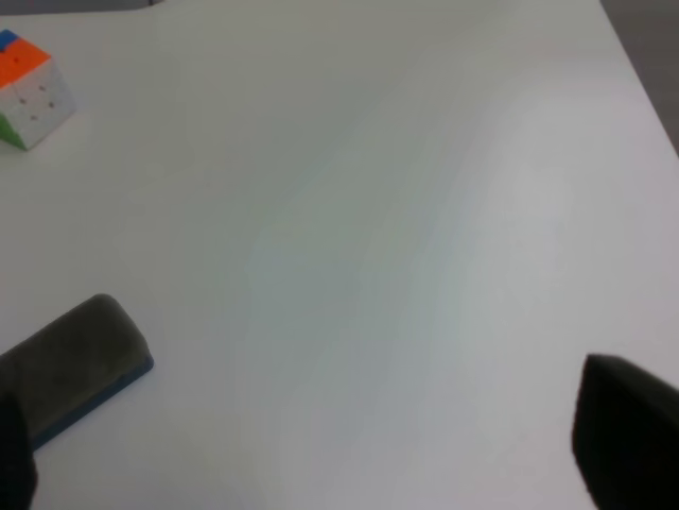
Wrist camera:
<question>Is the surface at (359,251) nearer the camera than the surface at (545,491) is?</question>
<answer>No.</answer>
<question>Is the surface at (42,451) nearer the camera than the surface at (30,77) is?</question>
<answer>Yes.</answer>
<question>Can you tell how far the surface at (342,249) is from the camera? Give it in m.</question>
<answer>0.448</answer>
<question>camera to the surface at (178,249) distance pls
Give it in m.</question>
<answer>0.446</answer>
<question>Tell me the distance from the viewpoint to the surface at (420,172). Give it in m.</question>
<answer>0.488</answer>
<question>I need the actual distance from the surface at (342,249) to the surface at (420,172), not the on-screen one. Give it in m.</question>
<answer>0.092</answer>
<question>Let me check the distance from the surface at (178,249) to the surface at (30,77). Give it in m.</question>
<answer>0.168</answer>
